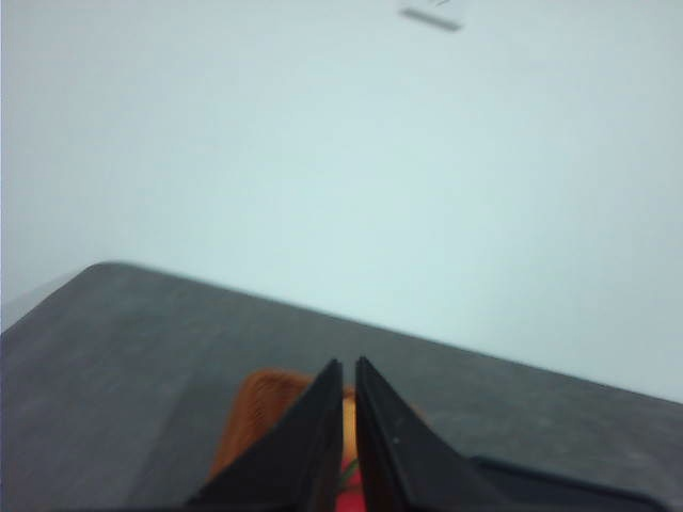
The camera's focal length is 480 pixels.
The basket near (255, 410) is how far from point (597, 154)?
631 millimetres.
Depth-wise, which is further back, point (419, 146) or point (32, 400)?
Point (419, 146).
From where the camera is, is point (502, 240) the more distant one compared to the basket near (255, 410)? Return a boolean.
True
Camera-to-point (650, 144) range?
756 millimetres.
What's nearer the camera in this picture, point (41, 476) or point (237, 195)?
Point (41, 476).
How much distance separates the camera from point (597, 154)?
754 millimetres.
